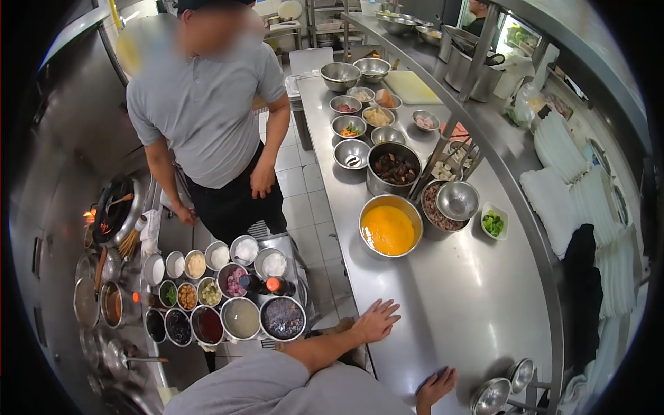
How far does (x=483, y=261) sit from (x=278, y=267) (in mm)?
820

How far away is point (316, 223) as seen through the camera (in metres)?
1.748

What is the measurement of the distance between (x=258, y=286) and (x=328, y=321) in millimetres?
941

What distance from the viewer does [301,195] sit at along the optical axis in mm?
1896

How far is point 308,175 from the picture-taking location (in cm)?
197.9

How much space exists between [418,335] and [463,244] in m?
0.375

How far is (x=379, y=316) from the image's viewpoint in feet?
1.888

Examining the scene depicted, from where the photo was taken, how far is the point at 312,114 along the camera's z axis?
3.516 ft

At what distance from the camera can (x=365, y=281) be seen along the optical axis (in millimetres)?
667

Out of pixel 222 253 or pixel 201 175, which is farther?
pixel 222 253

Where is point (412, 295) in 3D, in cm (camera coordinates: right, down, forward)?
(26.0, 29.7, 63.8)

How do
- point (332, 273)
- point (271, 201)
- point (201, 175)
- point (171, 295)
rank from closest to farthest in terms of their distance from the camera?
point (201, 175) → point (171, 295) → point (271, 201) → point (332, 273)

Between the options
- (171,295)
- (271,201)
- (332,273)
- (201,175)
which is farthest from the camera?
(332,273)

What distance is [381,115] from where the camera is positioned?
0.936 meters

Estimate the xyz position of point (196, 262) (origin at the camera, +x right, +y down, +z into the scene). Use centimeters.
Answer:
(-59.9, 23.7, 75.6)

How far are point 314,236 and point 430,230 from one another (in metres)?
1.102

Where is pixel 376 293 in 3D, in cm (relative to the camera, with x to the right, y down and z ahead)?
(13.4, 28.1, 64.4)

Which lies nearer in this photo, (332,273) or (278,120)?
(278,120)

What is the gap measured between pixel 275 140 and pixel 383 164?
414 mm

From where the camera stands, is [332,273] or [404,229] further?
[332,273]

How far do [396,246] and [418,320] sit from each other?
27.1cm

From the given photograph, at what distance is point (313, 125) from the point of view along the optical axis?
40.90 inches

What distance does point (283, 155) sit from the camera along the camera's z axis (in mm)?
2116
